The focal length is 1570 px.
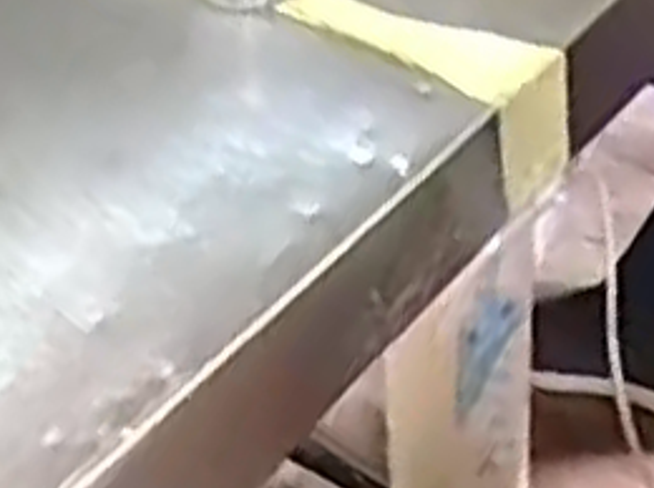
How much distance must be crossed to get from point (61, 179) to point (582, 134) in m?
0.237

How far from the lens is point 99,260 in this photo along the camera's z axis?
1.677ft

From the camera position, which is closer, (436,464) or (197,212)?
(197,212)

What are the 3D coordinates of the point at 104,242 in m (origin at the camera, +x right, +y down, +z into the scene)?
(-0.073, 0.000, 0.519)

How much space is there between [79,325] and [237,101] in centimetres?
12.3

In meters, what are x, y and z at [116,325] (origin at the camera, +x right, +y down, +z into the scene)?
(-0.065, 0.025, 0.489)

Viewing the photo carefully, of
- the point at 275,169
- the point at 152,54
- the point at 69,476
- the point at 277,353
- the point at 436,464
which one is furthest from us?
the point at 436,464

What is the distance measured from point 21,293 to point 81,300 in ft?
0.067

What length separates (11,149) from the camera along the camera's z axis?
55.1 centimetres

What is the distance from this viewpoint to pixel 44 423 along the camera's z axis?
0.464 metres

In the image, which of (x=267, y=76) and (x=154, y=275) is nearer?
(x=154, y=275)

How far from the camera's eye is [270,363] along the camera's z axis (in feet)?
1.607

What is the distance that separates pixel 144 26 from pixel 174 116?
0.063 meters

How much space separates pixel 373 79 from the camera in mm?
572

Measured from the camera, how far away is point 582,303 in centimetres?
118.5

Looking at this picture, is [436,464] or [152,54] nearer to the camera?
[152,54]

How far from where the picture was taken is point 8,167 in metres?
0.544

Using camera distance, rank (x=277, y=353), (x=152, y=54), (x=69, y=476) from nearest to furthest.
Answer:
(x=69, y=476), (x=277, y=353), (x=152, y=54)

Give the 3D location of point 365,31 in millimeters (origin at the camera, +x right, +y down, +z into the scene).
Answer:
(15, -81, 598)

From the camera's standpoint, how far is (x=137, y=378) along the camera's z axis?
18.57 inches

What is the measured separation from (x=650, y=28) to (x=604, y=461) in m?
0.512

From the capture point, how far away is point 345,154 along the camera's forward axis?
0.543 meters

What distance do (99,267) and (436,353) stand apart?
38.9cm
